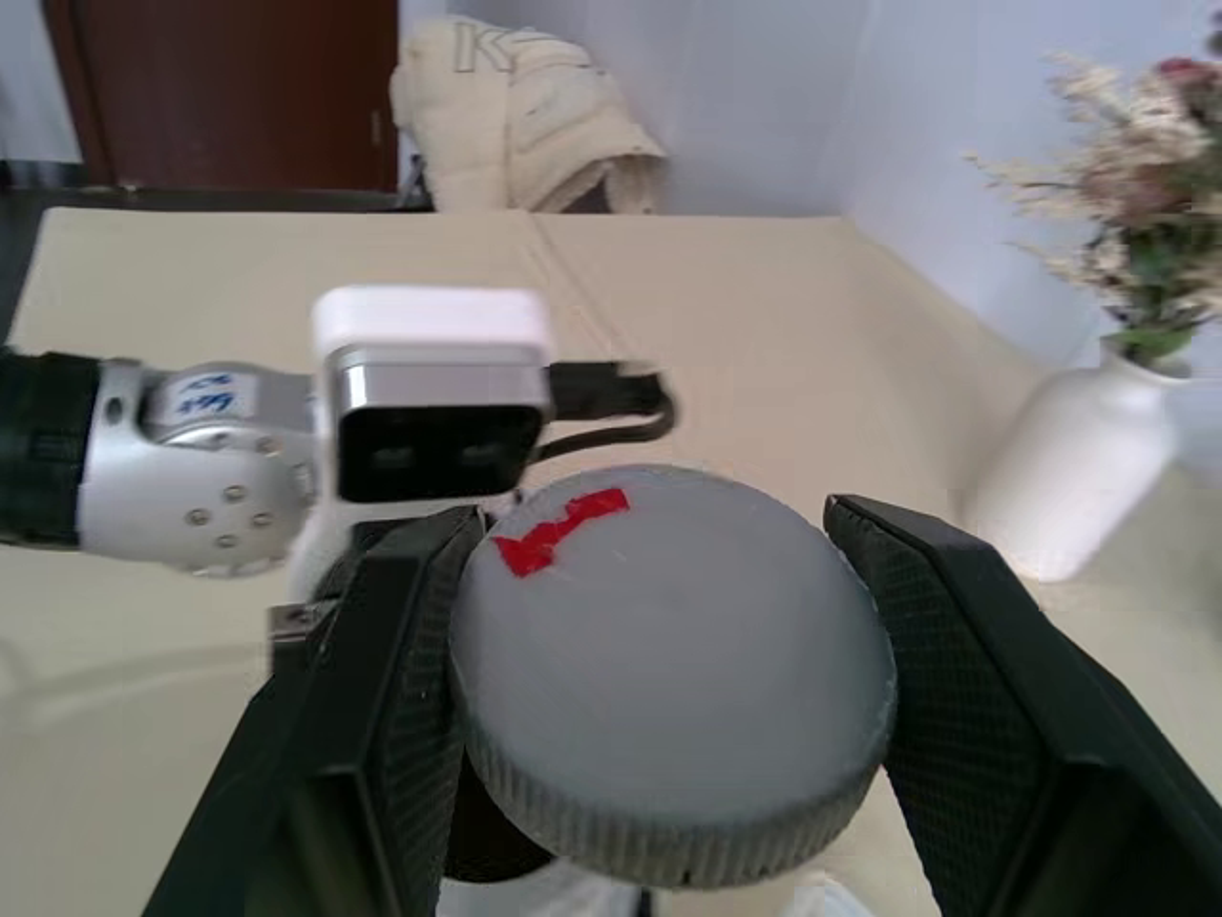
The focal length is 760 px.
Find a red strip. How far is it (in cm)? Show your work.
Position in the image: (527, 554)
Edges: (505, 560), (627, 500)
Span in the image = √((627 − 505)² + (560 − 500)²) = 136 px
Physical span ≈ 1.7 cm
Distance from the camera = focal length × physical span ÷ span in the image = 760 × 1.7 ÷ 136 = 9.5 cm
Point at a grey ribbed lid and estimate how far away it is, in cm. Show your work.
Position in the image: (676, 692)
Edges: (453, 677), (894, 677)
Span in the image = 894 − 453 = 441 px
Physical span ≈ 4.6 cm
Distance from the camera = focal length × physical span ÷ span in the image = 760 × 4.6 ÷ 441 = 7.9 cm
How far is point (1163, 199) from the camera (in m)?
0.30
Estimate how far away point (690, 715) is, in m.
0.07
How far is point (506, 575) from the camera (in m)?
0.09
